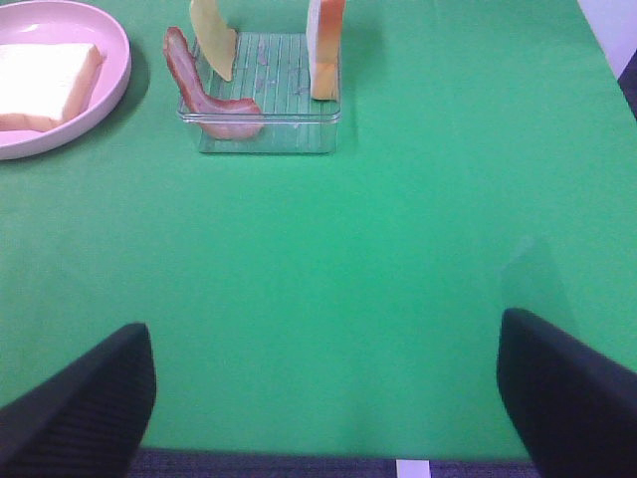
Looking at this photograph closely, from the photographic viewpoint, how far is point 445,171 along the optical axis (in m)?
0.43

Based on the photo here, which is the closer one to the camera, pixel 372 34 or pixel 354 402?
pixel 354 402

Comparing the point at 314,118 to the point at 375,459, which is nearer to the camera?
the point at 375,459

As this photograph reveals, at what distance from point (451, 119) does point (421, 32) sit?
0.423 feet

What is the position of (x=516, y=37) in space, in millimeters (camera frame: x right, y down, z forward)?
(207, -194, 528)

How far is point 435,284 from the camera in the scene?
1.200 feet

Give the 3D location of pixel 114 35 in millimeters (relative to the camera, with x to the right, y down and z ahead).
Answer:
(-201, -184, 496)

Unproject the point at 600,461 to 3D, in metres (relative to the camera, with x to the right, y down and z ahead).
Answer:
(0.046, 0.039, 0.082)

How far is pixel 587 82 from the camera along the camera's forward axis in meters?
0.49

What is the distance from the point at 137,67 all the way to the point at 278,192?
215 mm

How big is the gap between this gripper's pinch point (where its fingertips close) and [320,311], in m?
0.24

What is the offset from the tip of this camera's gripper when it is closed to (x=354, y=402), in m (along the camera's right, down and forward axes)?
(0.023, 0.084, 0.198)

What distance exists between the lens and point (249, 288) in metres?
0.36

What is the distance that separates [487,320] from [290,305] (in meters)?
0.14

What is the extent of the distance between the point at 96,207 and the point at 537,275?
347 millimetres

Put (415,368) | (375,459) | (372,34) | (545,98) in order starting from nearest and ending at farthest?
(375,459)
(415,368)
(545,98)
(372,34)

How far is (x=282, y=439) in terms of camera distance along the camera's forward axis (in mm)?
306

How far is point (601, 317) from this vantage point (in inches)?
13.83

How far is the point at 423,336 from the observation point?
343mm

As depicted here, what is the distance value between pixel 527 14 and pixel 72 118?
1.568 ft

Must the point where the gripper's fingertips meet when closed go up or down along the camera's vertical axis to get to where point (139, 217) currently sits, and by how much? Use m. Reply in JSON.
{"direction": "up", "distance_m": 0.035}

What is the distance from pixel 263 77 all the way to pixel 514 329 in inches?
16.90

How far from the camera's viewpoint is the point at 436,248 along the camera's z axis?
38.3 centimetres

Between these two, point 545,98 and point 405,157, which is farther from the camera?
point 545,98

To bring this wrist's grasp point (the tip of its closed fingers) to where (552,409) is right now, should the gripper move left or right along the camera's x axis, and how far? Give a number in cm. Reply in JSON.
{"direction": "right", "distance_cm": 4.5}

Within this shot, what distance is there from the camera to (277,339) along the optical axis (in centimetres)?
34.2

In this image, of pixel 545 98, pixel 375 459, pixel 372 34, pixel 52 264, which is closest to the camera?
pixel 375 459
